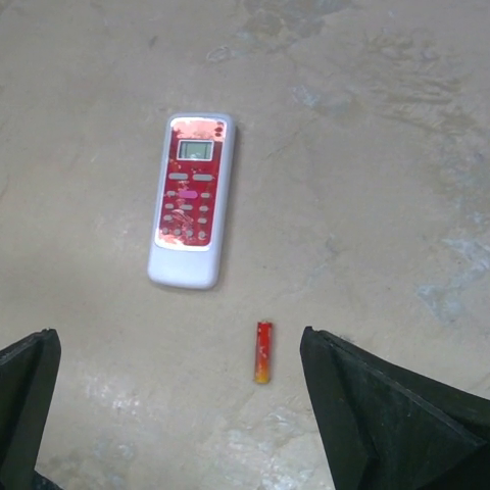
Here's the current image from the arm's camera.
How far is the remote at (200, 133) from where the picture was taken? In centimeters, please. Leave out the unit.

34

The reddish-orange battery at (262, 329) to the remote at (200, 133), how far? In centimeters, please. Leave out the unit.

15

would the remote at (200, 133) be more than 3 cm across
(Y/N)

Y

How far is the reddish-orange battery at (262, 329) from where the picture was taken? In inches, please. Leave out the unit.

12

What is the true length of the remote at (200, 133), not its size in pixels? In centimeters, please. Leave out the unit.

13

